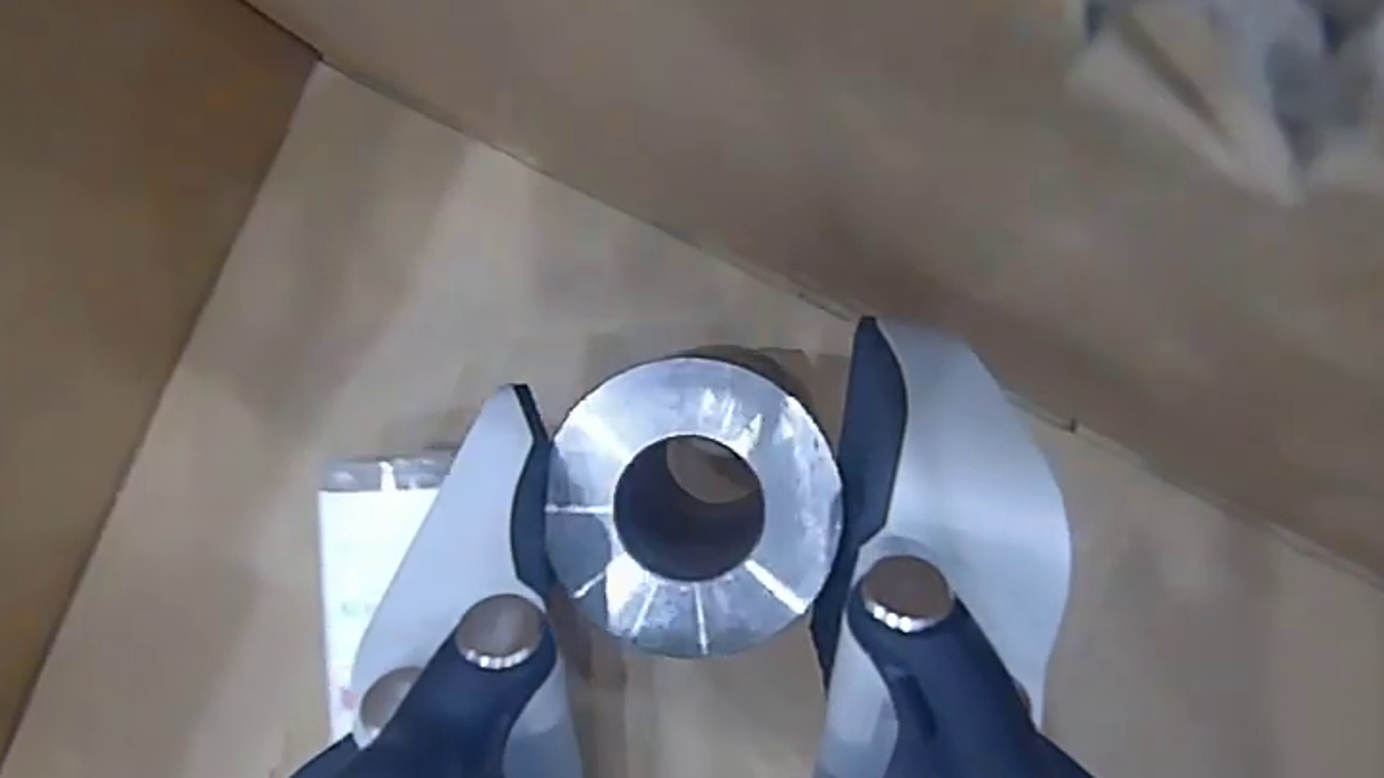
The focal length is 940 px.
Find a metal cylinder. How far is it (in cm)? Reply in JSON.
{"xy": [692, 524], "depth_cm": 12.3}
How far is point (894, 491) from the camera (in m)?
0.10
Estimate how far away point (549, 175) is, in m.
0.20
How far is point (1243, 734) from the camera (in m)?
0.17
